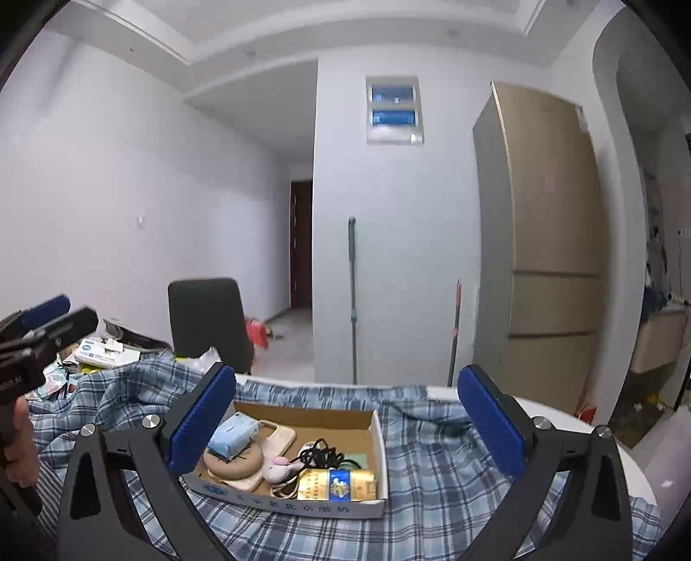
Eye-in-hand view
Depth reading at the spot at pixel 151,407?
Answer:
0.34 meters.
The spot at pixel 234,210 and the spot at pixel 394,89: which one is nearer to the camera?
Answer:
The spot at pixel 394,89.
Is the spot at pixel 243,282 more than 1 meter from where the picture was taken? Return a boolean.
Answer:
True
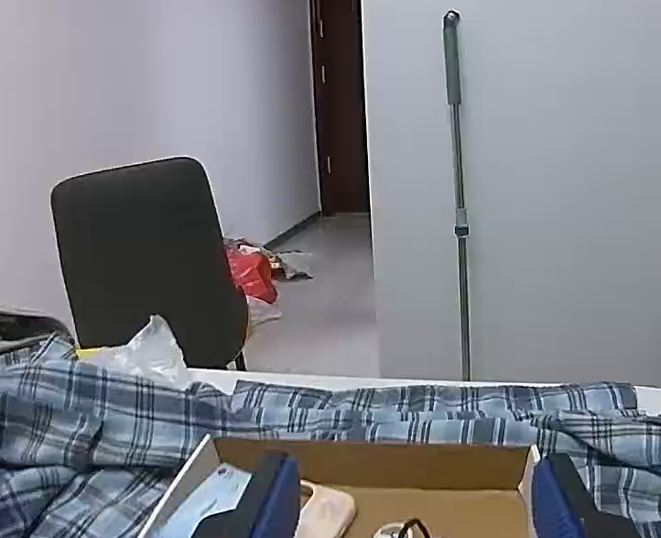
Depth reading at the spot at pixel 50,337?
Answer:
0.59 meters.
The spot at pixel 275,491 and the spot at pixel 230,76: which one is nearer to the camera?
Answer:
The spot at pixel 275,491.
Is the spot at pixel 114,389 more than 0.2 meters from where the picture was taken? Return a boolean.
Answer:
True
